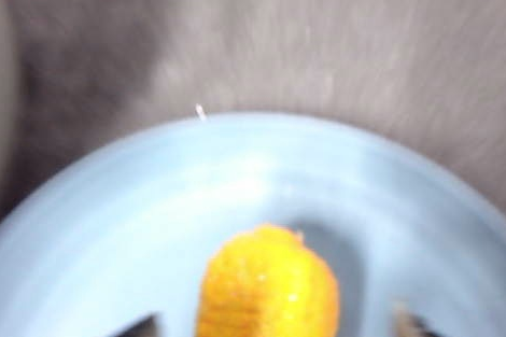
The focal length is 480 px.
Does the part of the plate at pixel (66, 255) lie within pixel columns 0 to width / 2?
Yes
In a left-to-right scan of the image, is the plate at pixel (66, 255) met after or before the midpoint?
Before
